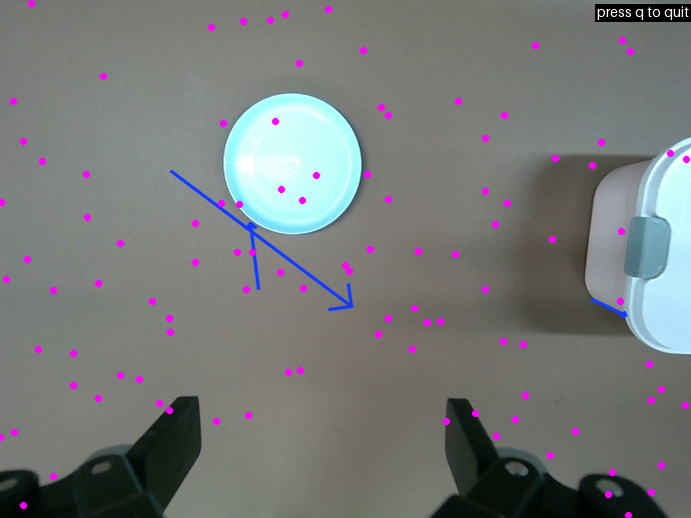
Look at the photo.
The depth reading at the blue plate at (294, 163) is 57 cm.
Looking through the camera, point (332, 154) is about 57 cm away.
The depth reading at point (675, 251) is 44 cm.
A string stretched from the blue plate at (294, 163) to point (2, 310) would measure 48 cm.
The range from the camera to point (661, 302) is 45 cm.
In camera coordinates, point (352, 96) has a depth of 57 cm.
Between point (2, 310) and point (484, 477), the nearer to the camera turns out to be point (484, 477).
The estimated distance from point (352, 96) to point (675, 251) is 42 cm.
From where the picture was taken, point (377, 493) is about 66 cm away.
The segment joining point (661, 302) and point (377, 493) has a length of 48 cm.
